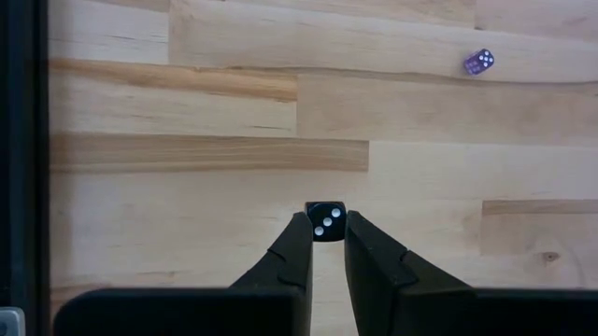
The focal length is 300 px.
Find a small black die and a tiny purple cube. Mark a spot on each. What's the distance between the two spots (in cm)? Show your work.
Small black die: at (327, 213), depth ≈ 10.5 cm
Tiny purple cube: at (478, 62), depth ≈ 21.8 cm
Offset in the image plane ≈ 15.2 cm
Depth offset = 21.8 − 10.5 = 11.3 cm
Distance = √(offset in the image plane² + depth offset²) = √(15.2² + 11.3²) = 18.9 cm
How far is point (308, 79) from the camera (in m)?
0.21
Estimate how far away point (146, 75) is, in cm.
18.9
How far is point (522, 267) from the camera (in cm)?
24.4
